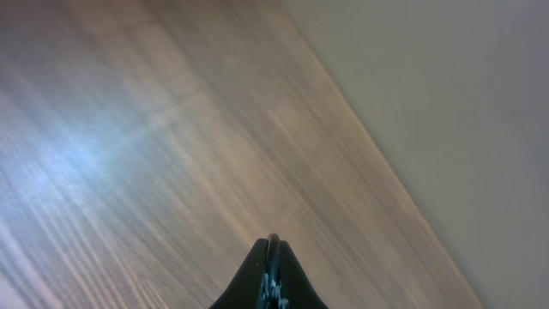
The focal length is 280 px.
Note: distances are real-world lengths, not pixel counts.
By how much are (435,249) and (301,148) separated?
15.92 inches

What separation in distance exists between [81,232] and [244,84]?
322mm

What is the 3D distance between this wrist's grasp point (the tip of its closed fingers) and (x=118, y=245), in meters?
0.305

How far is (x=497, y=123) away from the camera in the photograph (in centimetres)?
46.3

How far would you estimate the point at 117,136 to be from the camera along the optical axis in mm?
360

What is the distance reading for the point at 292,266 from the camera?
72mm

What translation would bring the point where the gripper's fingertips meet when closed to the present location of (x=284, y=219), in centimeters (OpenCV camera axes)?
(1.6, 7.0, 35.6)

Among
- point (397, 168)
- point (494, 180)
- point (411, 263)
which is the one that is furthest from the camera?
point (397, 168)

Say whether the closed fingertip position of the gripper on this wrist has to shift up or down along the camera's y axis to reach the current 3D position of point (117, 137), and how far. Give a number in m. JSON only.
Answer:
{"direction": "up", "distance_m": 0.056}

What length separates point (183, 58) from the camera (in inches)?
17.34

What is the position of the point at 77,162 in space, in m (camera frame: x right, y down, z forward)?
(-0.236, 0.009, 0.329)

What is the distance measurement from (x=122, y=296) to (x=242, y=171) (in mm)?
221

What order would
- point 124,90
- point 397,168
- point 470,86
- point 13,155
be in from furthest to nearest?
point 397,168 → point 470,86 → point 124,90 → point 13,155

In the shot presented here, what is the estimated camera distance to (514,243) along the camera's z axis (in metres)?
0.555

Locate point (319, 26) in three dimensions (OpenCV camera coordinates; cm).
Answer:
(9.2, -26.7, 57.4)

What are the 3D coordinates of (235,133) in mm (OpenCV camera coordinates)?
(-64, -35, 451)

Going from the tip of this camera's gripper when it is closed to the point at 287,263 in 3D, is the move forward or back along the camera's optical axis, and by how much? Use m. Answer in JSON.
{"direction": "back", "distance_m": 0.022}

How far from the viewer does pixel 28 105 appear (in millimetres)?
321

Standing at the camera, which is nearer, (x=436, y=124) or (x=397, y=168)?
(x=436, y=124)

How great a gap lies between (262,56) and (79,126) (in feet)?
1.070

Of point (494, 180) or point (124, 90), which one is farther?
point (494, 180)

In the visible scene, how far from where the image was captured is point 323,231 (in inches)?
19.08

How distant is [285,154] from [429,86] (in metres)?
0.290

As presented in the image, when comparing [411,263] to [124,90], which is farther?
[411,263]

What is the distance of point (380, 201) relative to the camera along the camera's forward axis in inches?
22.82

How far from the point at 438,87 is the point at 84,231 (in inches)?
22.73

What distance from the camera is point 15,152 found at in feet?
0.993
